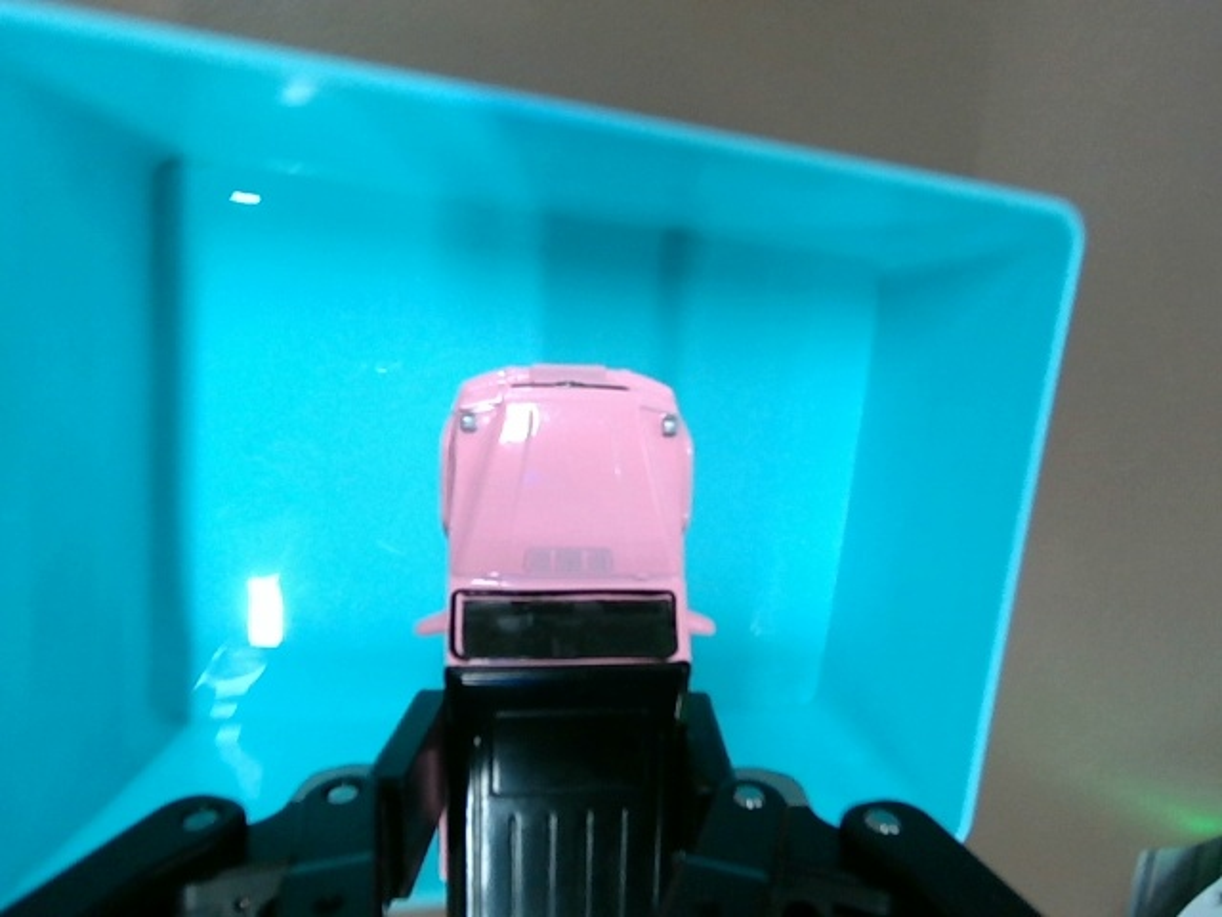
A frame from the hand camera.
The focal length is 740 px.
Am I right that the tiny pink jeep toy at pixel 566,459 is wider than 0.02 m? Yes.
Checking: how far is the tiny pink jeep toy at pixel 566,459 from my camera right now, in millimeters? Roughly 153 mm from the viewpoint.
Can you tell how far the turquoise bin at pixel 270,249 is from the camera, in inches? 11 in, roughly.
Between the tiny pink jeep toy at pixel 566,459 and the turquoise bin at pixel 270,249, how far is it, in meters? Around 0.20 m, point to point.
